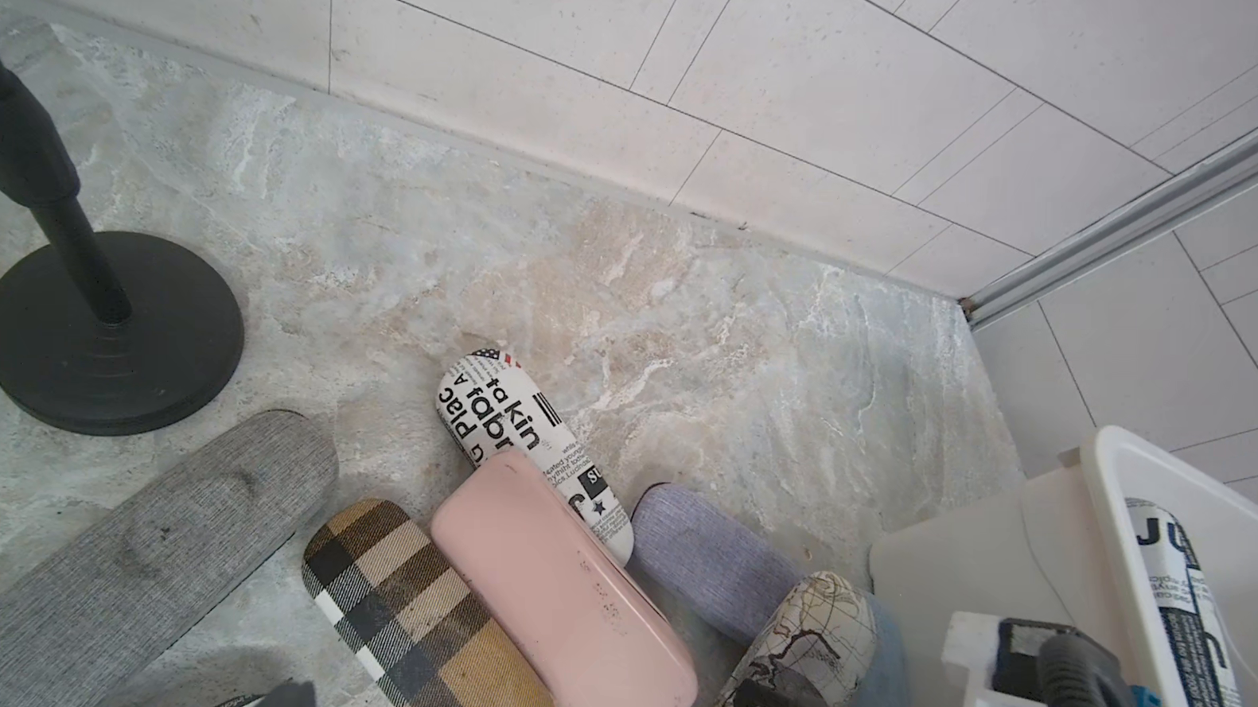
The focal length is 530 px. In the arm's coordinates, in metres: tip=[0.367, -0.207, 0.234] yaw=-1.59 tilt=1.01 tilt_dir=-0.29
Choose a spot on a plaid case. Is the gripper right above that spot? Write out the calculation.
Plaid case: pixel (424, 641)
Where the gripper would land: (398, 698)
Error right in the image ≈ 0.009 m
Error up in the image ≈ 0.024 m
Image right, in the arm's axes = (cos(yaw), sin(yaw)) = (cos(-1.59), sin(-1.59)) = (-0.019, -1.000)
Image up, in the arm's axes = (-sin(yaw), cos(yaw)) = (1.000, -0.019)
Move = error right × image right + error up × image up = 0.009 × (-0.019, -1.000) + 0.024 × (1.000, -0.019) = (0.024, -0.009) m
New position = tip + move = (0.367, -0.207) + (0.024, -0.009) = (0.391, -0.216) m
Distance to move = √(0.024² + (-0.009)²) = 0.026 m
Lined up (within 0.02 m)? 0.026 ≥ 0.02, so no
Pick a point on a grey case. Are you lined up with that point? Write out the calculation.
Grey case: pixel (144, 565)
Where the gripper would land: (398, 698)
Error right in the image ≈ -0.115 m
Error up in the image ≈ 0.049 m
Image right, in the arm's axes = (cos(yaw), sin(yaw)) = (cos(-1.59), sin(-1.59)) = (-0.019, -1.000)
Image up, in the arm's axes = (-sin(yaw), cos(yaw)) = (1.000, -0.019)
Move = error right × image right + error up × image up = -0.115 × (-0.019, -1.000) + 0.049 × (1.000, -0.019) = (0.051, 0.114) m
New position = tip + move = (0.367, -0.207) + (0.051, 0.114) = (0.418, -0.093) m
Distance to move = √(0.051² + 0.114²) = 0.125 m
Lined up (within 0.02 m)? 0.125 ≥ 0.02, so no
